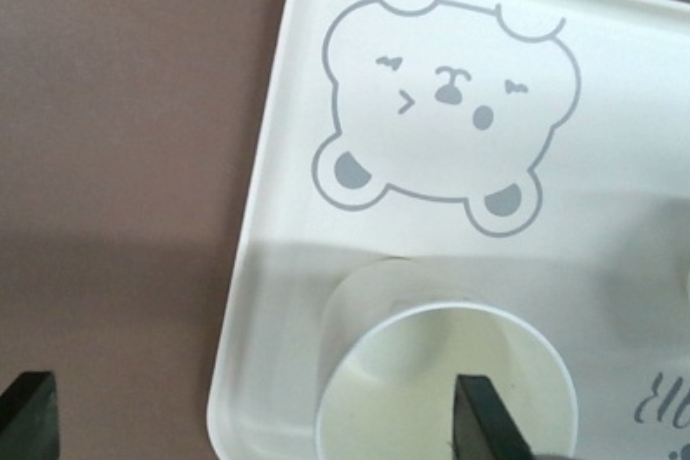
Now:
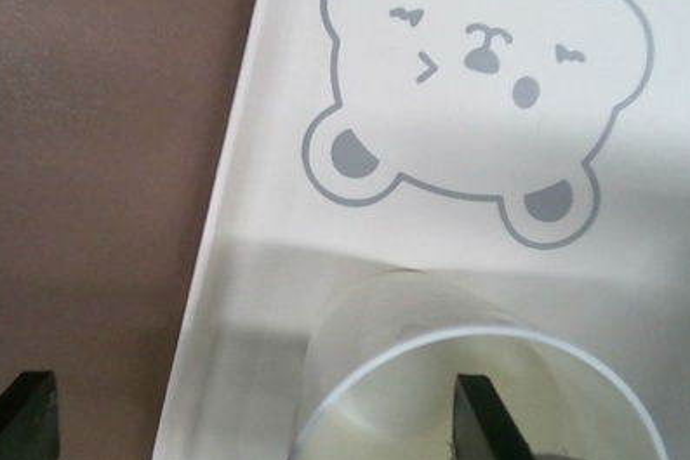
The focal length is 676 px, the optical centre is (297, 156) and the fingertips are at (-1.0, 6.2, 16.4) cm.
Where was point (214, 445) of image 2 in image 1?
[253, 396]
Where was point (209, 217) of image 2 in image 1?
[244, 224]
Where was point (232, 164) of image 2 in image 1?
[260, 184]
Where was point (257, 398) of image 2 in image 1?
[285, 359]
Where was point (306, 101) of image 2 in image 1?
[314, 131]
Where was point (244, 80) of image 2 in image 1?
[267, 120]
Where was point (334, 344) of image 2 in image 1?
[343, 319]
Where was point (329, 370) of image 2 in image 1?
[340, 340]
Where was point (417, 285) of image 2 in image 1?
[404, 270]
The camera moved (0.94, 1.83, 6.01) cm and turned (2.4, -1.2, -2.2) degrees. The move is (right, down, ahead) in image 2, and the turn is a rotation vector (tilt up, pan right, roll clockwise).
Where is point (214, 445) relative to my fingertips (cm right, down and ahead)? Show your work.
In image 1: (253, 396)
Lens distortion: small
Corrected for the turn = (253, 396) rotated by (-2.4, 1.2, 2.2) degrees = (257, 426)
Disparity in x = 257 - 214 = 43 px
Pixels from centre = 257 - 297 = -40 px
Depth = (focal length × move right - pixels from centre × move ahead) / disparity = (676 × 0.94 - (-40) × 6.01) / 43 = (635.44 - (-240.4)) / 43 = 875.84 / 43 = 20.4 cm
Right of the camera = (x - centre x) × depth / focal length = (214 - 297) × 20.4 / 676 = -2.5 cm
Down from the camera = (y - centre y) × depth / focal length = (445 - 156) × 20.4 / 676 = 8.7 cm
Offset = (right, down, depth) - fingertips = (-2.5, 8.7, 20.4) - (-1.0, 6.2, 16.4) = (-1.5, 2.5, 4.0) cm
Is that point where the fingertips would close? no
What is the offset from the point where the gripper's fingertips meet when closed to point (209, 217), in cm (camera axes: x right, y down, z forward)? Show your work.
In image 1: (244, 224)
Lens distortion: small
Corrected for the turn = (244, 224) rotated by (-2.4, 1.2, 2.2) degrees = (255, 251)
Disparity in x = 255 - 209 = 46 px
Pixels from centre = 255 - 297 = -42 px
Depth = (focal length × move right - pixels from centre × move ahead) / disparity = (676 × 0.94 - (-42) × 6.01) / 46 = (635.44 - (-252.42)) / 46 = 887.86 / 46 = 19.3 cm
Right of the camera = (x - centre x) × depth / focal length = (209 - 297) × 19.3 / 676 = -2.5 cm
Down from the camera = (y - centre y) × depth / focal length = (217 - 156) × 19.3 / 676 = 1.7 cm
Offset = (right, down, depth) - fingertips = (-2.5, 1.7, 19.3) - (-1.0, 6.2, 16.4) = (-1.5, -4.5, 2.9) cm
Is that point where the fingertips would close? no
